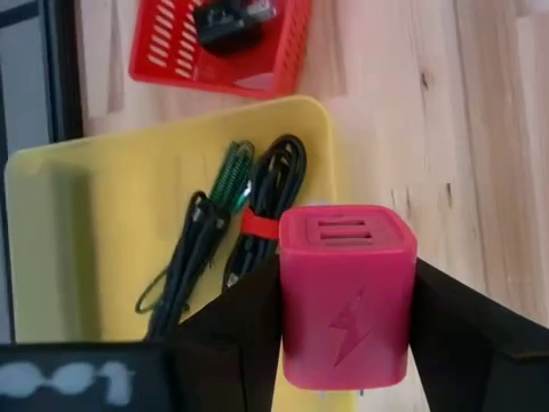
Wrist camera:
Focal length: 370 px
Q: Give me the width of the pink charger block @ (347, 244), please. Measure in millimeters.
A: 30 millimeters
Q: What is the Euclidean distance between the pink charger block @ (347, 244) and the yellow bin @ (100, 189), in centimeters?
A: 31.6 centimeters
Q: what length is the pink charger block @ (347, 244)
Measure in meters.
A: 0.047 meters
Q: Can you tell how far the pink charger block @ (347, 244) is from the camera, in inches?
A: 3.4 inches
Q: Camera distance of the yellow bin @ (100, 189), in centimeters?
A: 33.0 centimeters
